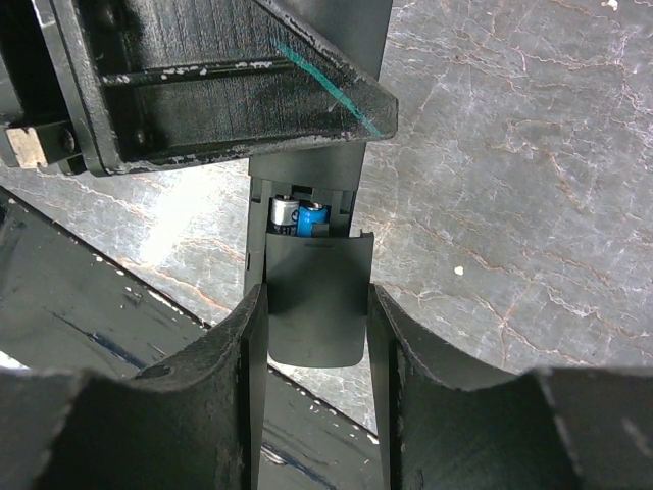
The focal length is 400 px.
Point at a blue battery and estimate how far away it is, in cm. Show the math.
Pixel: (313, 213)
Edge pixels: (298, 219), (327, 219)
Apparent size = 327 - 298 = 29 px
Physical size ≈ 1.0 cm
Depth = focal length · physical size / apparent size = 400 · 1.0 / 29 = 13.8 cm
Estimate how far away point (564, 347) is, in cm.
31.2
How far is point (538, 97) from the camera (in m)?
0.274
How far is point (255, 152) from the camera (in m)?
0.114
